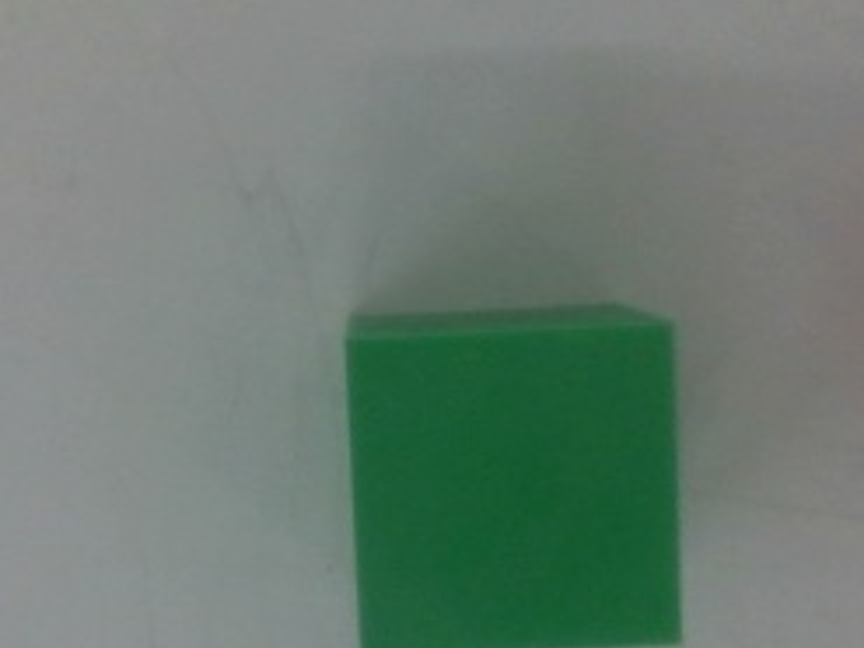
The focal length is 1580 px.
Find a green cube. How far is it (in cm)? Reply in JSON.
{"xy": [508, 401], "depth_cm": 23.0}
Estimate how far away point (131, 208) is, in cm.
27.1
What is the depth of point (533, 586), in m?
0.234
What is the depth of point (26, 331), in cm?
27.3
